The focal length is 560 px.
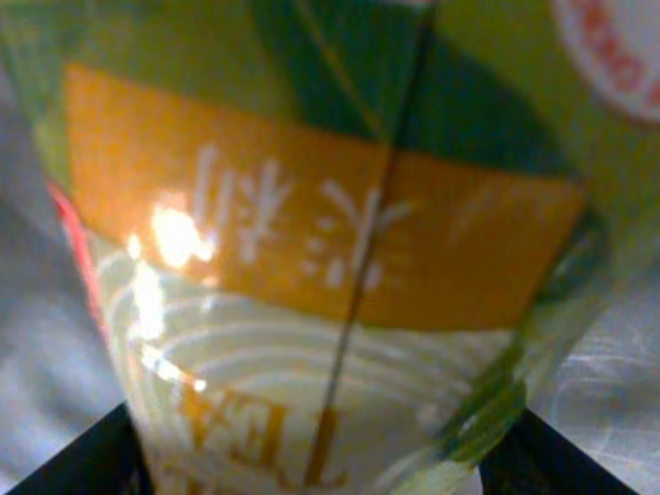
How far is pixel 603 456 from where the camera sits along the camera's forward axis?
97 mm

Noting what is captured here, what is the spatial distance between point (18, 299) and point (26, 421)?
1.49 inches

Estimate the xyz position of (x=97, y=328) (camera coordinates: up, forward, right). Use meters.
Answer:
(-0.015, 0.105, -0.044)

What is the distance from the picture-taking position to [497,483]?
8.6 cm

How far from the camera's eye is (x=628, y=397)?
0.291ft

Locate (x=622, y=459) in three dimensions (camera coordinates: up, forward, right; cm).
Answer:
(-3.6, 9.6, 5.0)

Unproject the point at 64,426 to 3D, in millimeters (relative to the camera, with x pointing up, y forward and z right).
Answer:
(-40, 125, -59)

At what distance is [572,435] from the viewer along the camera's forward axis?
0.314ft

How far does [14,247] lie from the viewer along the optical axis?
98mm

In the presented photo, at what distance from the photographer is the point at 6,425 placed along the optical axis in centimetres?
12.9

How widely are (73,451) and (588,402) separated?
7.7cm

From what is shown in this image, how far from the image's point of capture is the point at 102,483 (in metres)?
0.073

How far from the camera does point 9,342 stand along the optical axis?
0.113 meters

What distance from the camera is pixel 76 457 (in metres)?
0.072

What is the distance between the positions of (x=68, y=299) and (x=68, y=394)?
0.027 metres
